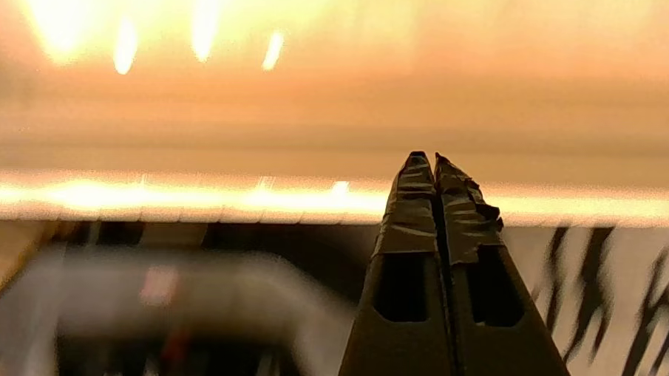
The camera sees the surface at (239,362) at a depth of 0.522m.
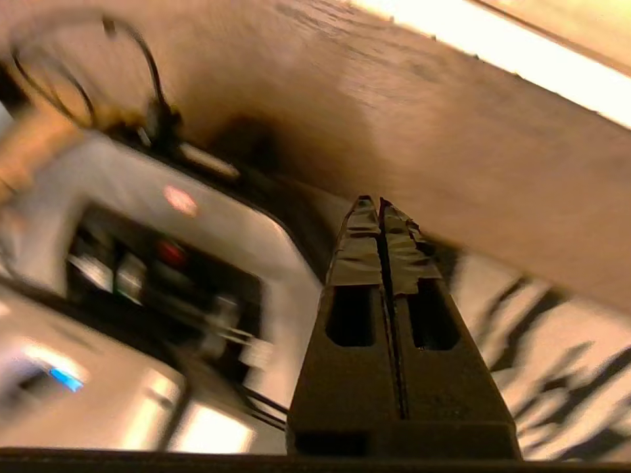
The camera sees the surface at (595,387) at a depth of 0.767m.
